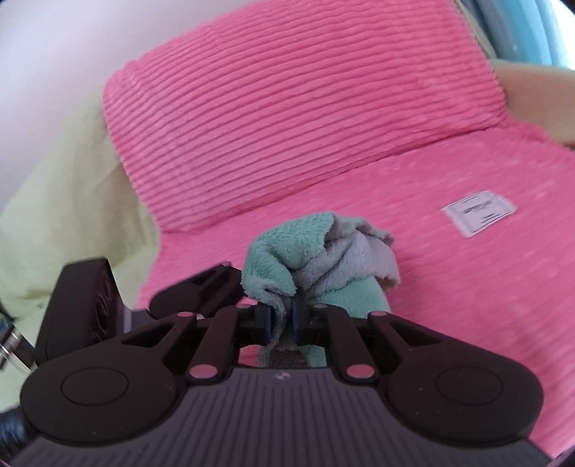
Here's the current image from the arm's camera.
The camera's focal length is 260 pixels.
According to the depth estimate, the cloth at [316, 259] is 13.6 cm from the camera.
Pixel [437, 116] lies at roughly 44.0 cm from the camera.
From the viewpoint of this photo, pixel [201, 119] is 47.8 cm away.
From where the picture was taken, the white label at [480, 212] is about 26.3 cm away.
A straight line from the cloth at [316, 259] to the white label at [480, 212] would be 25.9 cm long.
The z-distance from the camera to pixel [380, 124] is 46.0 cm.
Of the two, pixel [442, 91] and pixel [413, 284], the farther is pixel [442, 91].
